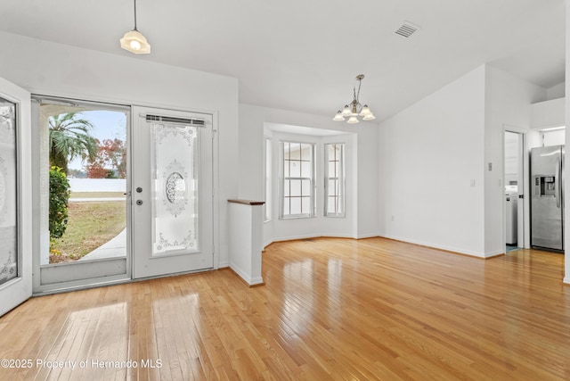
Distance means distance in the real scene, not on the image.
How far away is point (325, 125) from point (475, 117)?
2628 mm

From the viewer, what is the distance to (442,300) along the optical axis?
9.41ft

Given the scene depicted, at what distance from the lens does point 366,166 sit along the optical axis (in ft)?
20.7

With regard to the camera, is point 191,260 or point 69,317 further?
point 191,260

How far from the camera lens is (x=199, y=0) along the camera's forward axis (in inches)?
107

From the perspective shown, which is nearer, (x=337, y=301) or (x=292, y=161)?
(x=337, y=301)

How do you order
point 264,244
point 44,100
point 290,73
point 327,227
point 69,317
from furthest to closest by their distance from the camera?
point 327,227, point 264,244, point 290,73, point 44,100, point 69,317

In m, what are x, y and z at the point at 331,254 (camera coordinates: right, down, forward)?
(0.82, 1.13, 4.82)

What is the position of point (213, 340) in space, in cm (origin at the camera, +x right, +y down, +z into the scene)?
(-55, 116, 212)

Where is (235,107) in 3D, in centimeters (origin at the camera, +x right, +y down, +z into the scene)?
(-73, -123, 406)

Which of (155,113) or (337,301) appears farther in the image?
(155,113)

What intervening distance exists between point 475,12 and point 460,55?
93cm

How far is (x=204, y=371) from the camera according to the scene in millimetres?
1768

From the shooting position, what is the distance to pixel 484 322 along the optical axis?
2381 mm

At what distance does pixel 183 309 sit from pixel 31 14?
3.25 meters

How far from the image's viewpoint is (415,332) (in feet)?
7.30

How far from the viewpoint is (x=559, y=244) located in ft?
15.6

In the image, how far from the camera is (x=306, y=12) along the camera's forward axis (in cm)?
305

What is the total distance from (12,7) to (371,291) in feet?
15.1

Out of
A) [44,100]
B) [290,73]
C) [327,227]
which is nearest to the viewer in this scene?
[44,100]

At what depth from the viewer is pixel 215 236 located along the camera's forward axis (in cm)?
394

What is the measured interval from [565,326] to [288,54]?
4048 millimetres

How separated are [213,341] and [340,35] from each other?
362 cm
